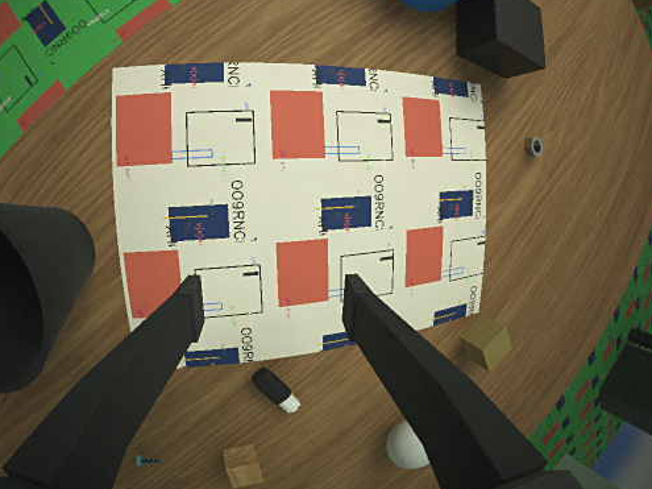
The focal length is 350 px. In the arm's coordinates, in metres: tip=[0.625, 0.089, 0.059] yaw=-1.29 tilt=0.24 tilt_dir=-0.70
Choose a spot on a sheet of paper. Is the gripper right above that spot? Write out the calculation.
Sheet of paper: at (297, 198)
Where the gripper would land: (251, 263)
Offset right in the image ≈ 0.031 m
Offset up in the image ≈ 0.043 m
Image right, in the arm's axes = (cos(yaw), sin(yaw)) = (cos(-1.29), sin(-1.29)) = (0.277, -0.961)
Image up, in the arm's axes = (-sin(yaw), cos(yaw)) = (0.961, 0.277)
Move = offset right * image right + offset up * image up = 0.031 * (0.277, -0.961) + 0.043 * (0.961, 0.277) = (0.050, -0.018) m
Goal = tip + move = (0.625, 0.089) + (0.050, -0.018) = (0.675, 0.071) m
Length of the move = sqrt(0.050^2 + (-0.018)^2) = 0.053 m
Lined up (within 0.02 m)? 0.053 >= 0.02, so no
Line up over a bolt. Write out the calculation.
Bolt: at (146, 460)
Where the gripper would land: (251, 263)
Offset right in the image ≈ -0.094 m
Offset up in the image ≈ -0.170 m
Image right, in the arm's axes = (cos(yaw), sin(yaw)) = (cos(-1.29), sin(-1.29)) = (0.277, -0.961)
Image up, in the arm's axes = (-sin(yaw), cos(yaw)) = (0.961, 0.277)
Move = offset right * image right + offset up * image up = -0.094 * (0.277, -0.961) + (-0.170) * (0.961, 0.277) = (-0.189, 0.043) m
Goal = tip + move = (0.625, 0.089) + (-0.189, 0.043) = (0.436, 0.132) m
Length of the move = sqrt((-0.189)^2 + 0.043^2) = 0.194 m
Lined up to begin with (within 0.02 m)? 0.194 >= 0.02, so no
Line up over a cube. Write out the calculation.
Cube: at (243, 465)
Where the gripper would land: (251, 263)
Offset right in the image ≈ -0.015 m
Offset up in the image ≈ -0.161 m
Image right, in the arm's axes = (cos(yaw), sin(yaw)) = (cos(-1.29), sin(-1.29)) = (0.277, -0.961)
Image up, in the arm's axes = (-sin(yaw), cos(yaw)) = (0.961, 0.277)
Move = offset right * image right + offset up * image up = -0.015 * (0.277, -0.961) + (-0.161) * (0.961, 0.277) = (-0.159, -0.030) m
Goal = tip + move = (0.625, 0.089) + (-0.159, -0.030) = (0.466, 0.059) m
Length of the move = sqrt((-0.159)^2 + (-0.030)^2) = 0.162 m
Lined up to begin with (within 0.02 m)? 0.162 >= 0.02, so no
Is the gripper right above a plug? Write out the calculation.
Plug: at (275, 389)
Where the gripper would land: (251, 263)
Offset right in the image ≈ 0.013 m
Offset up in the image ≈ -0.094 m
Image right, in the arm's axes = (cos(yaw), sin(yaw)) = (cos(-1.29), sin(-1.29)) = (0.277, -0.961)
Image up, in the arm's axes = (-sin(yaw), cos(yaw)) = (0.961, 0.277)
Move = offset right * image right + offset up * image up = 0.013 * (0.277, -0.961) + (-0.094) * (0.961, 0.277) = (-0.087, -0.039) m
Goal = tip + move = (0.625, 0.089) + (-0.087, -0.039) = (0.538, 0.050) m
Length of the move = sqrt((-0.087)^2 + (-0.039)^2) = 0.095 m
Lined up (within 0.02 m)? 0.095 >= 0.02, so no
